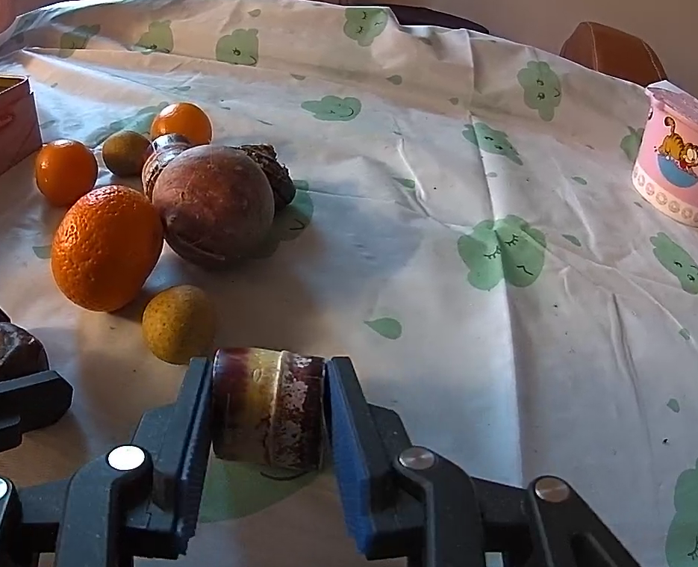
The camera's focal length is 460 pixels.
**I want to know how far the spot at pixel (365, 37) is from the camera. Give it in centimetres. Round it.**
38 centimetres

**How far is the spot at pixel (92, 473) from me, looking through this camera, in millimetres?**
67 millimetres

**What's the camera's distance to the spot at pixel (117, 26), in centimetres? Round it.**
38 centimetres

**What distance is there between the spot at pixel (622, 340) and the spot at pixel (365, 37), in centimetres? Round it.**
34 centimetres

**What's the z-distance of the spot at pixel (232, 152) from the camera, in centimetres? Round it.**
17 centimetres

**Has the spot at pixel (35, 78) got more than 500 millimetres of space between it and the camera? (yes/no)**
no

